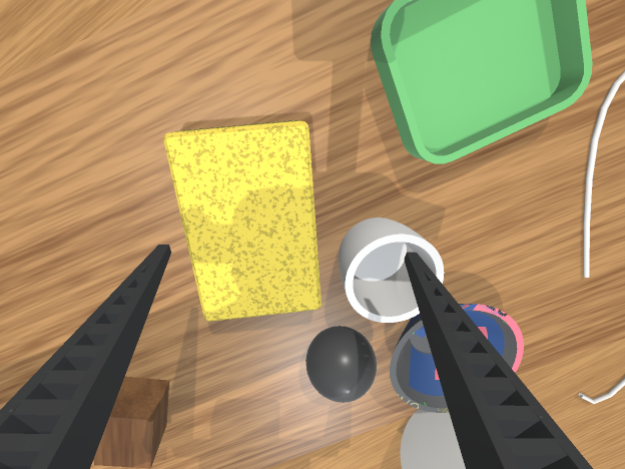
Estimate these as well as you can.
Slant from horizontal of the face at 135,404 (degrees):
90 degrees
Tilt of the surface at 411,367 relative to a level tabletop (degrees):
54 degrees
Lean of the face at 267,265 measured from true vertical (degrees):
90 degrees
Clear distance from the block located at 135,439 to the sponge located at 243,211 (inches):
3 in
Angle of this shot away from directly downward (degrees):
22 degrees
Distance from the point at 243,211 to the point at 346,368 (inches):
4 in
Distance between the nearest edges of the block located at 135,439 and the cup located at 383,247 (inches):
5 in
